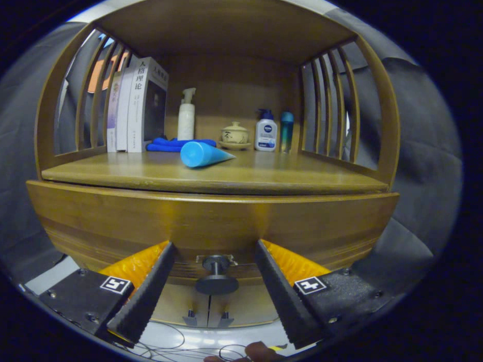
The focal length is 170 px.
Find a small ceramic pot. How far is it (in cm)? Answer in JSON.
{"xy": [233, 134], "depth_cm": 39.1}
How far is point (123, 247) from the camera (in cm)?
14.1
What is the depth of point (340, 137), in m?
0.27
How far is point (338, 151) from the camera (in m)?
0.28
